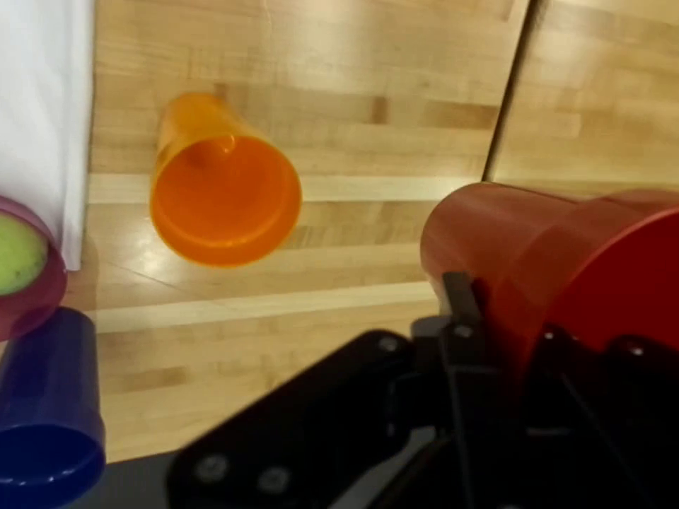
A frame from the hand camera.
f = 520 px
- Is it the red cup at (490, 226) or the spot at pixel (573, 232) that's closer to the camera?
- That's the spot at pixel (573, 232).
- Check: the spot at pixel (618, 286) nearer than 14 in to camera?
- Yes.
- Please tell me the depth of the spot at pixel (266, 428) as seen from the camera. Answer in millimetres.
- I'd say 92 mm.
